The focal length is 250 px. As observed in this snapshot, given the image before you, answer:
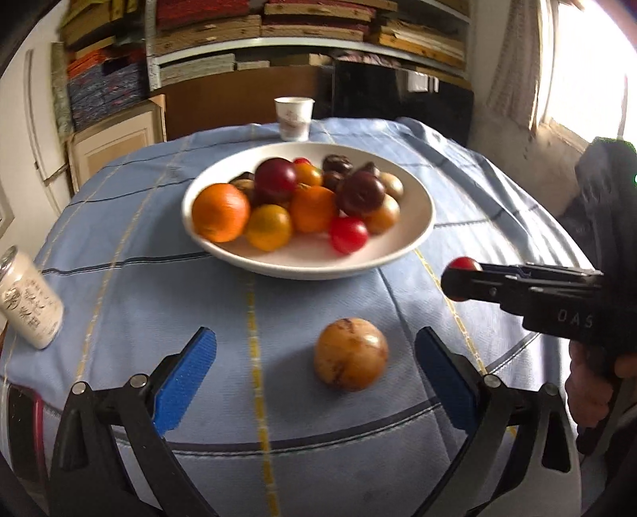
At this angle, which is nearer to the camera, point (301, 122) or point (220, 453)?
point (220, 453)

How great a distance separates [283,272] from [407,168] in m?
0.324

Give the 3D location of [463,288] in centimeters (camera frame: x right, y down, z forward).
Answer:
(9.4, 1.7, 13.4)

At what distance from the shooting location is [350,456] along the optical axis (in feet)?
0.342

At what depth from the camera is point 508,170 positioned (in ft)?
3.645

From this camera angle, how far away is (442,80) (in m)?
1.039

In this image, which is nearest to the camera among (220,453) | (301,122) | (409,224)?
(220,453)

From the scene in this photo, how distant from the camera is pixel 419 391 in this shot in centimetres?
13.2

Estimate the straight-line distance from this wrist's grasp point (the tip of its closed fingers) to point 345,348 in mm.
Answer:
21

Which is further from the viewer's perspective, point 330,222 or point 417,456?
point 330,222

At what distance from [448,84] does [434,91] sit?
12.1cm

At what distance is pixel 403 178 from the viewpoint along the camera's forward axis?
10.79 inches

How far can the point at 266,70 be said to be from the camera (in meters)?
0.913

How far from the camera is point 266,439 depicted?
0.363 ft

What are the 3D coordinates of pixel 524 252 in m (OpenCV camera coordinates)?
(0.272, -0.013, 0.230)

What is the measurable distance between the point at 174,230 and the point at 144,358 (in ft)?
0.484

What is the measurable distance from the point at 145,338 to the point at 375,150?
1.486 feet

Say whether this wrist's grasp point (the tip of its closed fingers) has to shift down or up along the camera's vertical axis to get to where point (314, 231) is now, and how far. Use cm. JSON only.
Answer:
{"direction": "up", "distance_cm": 6.1}

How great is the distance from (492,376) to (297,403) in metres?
0.107

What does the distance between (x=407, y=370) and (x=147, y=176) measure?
460mm

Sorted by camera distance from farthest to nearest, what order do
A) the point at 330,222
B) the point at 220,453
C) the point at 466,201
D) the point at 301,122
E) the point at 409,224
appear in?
the point at 301,122 → the point at 466,201 → the point at 409,224 → the point at 330,222 → the point at 220,453

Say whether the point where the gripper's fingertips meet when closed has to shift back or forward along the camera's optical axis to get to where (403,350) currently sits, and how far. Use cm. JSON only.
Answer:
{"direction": "forward", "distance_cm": 2.4}

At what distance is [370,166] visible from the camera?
0.227m

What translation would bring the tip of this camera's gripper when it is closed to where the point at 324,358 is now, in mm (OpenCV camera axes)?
(5, 17, -5)

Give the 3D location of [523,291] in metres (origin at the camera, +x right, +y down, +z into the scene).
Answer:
(0.105, 0.015, 0.089)

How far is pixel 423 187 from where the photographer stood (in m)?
0.246

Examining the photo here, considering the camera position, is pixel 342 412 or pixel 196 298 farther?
pixel 196 298
